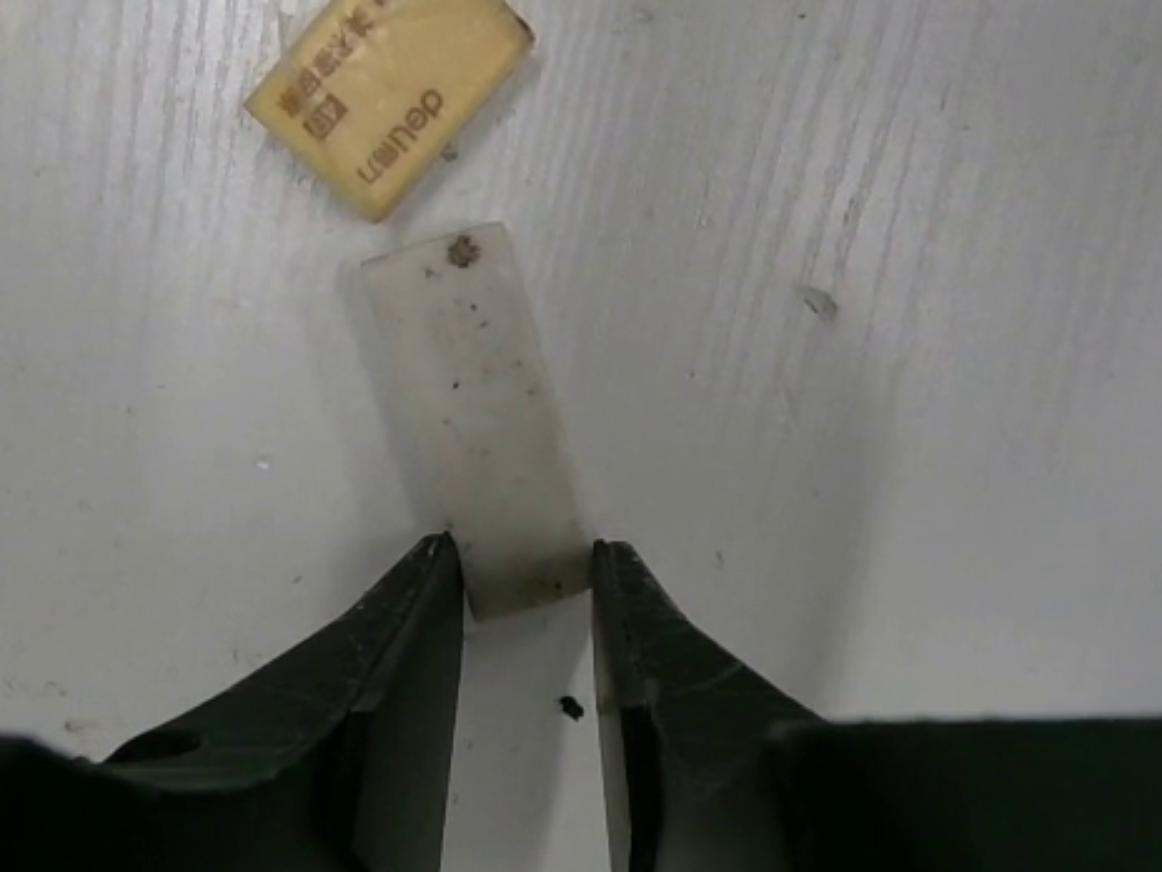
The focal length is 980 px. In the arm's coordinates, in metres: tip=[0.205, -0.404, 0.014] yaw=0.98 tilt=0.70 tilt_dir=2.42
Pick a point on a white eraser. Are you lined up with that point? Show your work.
White eraser: pixel (449, 301)
Where the gripper would land, going straight down: (520, 553)
Offset right in the image ~ -0.010 m
Offset up in the image ~ 0.038 m
Image right, in the arm's axes = (cos(yaw), sin(yaw)) = (cos(0.98), sin(0.98)) = (0.557, 0.830)
Image up, in the arm's axes = (-sin(yaw), cos(yaw)) = (-0.830, 0.557)
Move = offset right * image right + offset up * image up = -0.010 * (0.557, 0.830) + 0.038 * (-0.830, 0.557) = (-0.037, 0.013) m
Goal = tip + move = (0.205, -0.404) + (-0.037, 0.013) = (0.168, -0.391) m
Length of the move = sqrt((-0.037)**2 + 0.013**2) = 0.039 m
Lined up (within 0.02 m)? 0.039 >= 0.02, so no
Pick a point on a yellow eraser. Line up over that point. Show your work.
Yellow eraser: pixel (411, 48)
Where the gripper would land, going straight down: (520, 553)
Offset right in the image ~ -0.014 m
Offset up in the image ~ 0.070 m
Image right, in the arm's axes = (cos(yaw), sin(yaw)) = (cos(0.98), sin(0.98)) = (0.557, 0.830)
Image up, in the arm's axes = (-sin(yaw), cos(yaw)) = (-0.830, 0.557)
Move = offset right * image right + offset up * image up = -0.014 * (0.557, 0.830) + 0.070 * (-0.830, 0.557) = (-0.066, 0.027) m
Goal = tip + move = (0.205, -0.404) + (-0.066, 0.027) = (0.139, -0.377) m
Length of the move = sqrt((-0.066)**2 + 0.027**2) = 0.071 m
Lined up before moving (within 0.02 m)? 0.071 >= 0.02, so no
